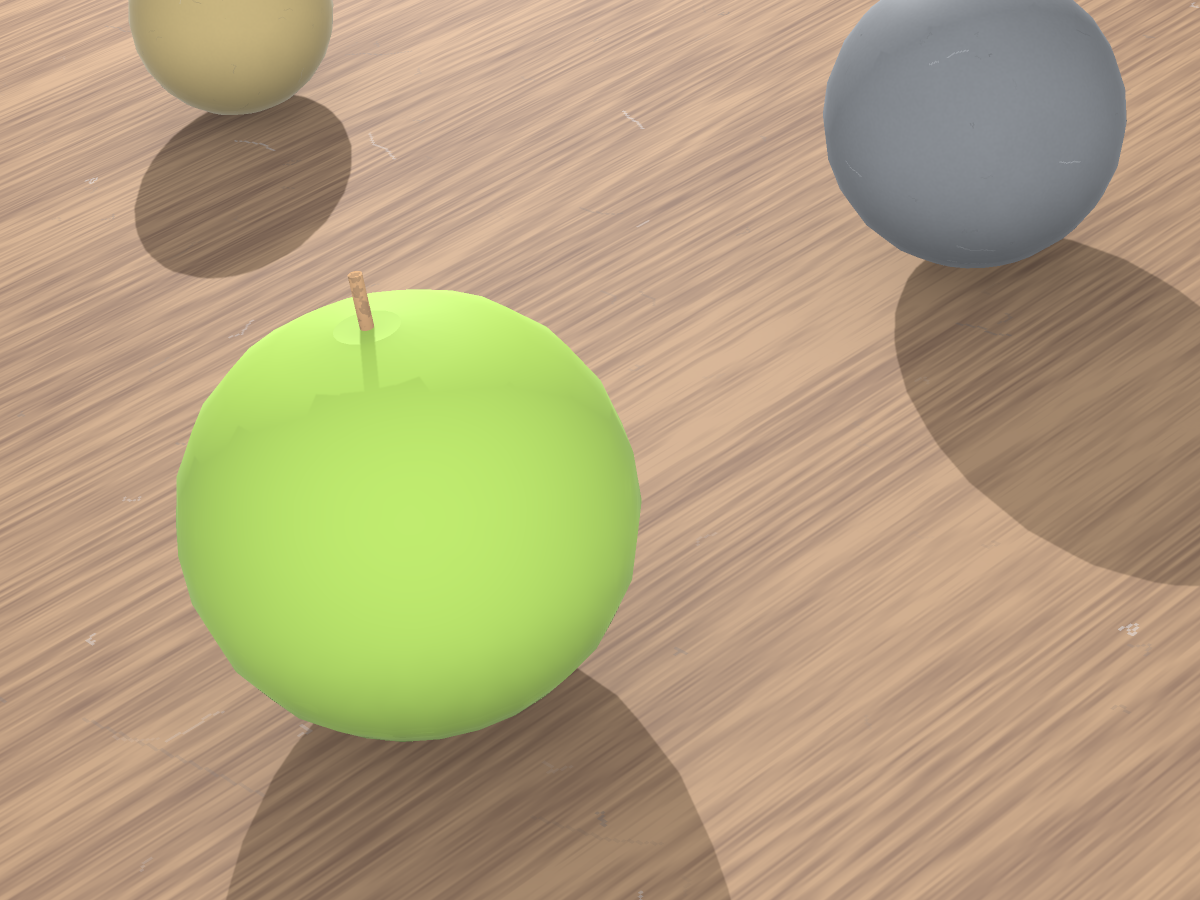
Q: depth from camera for the ball @ (x=974, y=125)
A rough figure will do. Say it as you would aloud.
A: fifty-three centimetres
Q: What's the camera depth reading for point (x=172, y=572)? A rough figure will do. Say it as you would aloud.
A: fifty-two centimetres
Q: Measure how far point (x=172, y=572) and point (x=328, y=49) are from each other. A rough figure will do. Say it as you would aloud.
A: twenty-eight centimetres
Q: How far does point (x=937, y=217) lie from the point of view of this shot? A rough figure will do. Say it as you would aloud.
A: fifty-four centimetres
